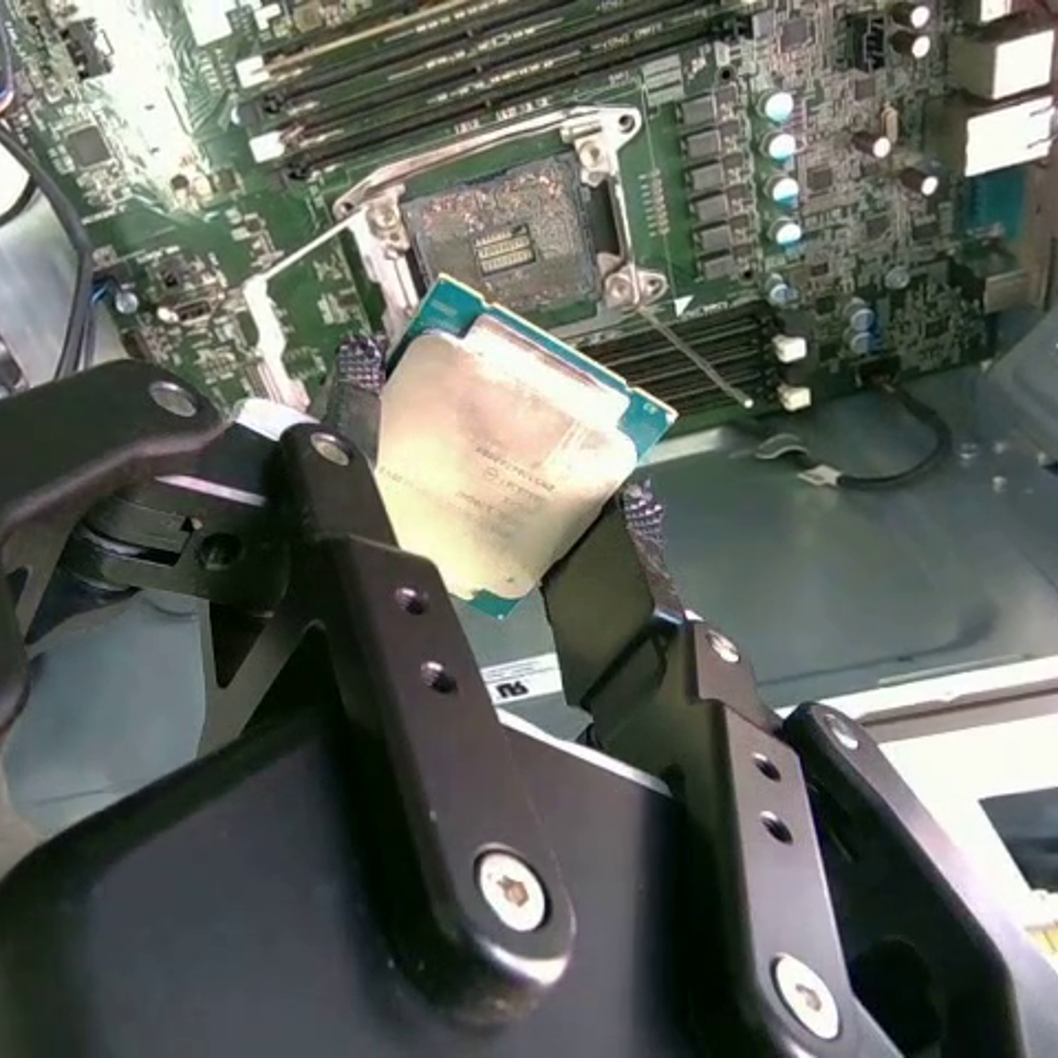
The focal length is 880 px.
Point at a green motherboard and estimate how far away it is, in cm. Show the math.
Position in the image: (717, 166)
Edge pixels: (82, 213), (1023, 213)
Span in pixels = 1023 - 82 = 941 px
Real span ≈ 30.7 cm
Depth = focal length × real span / span in pixels = 880 × 30.7 / 941 = 28.7 cm
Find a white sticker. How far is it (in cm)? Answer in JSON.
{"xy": [532, 677], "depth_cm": 26.4}
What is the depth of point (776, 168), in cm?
27.9
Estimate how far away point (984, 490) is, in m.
0.27
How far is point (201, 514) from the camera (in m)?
0.10
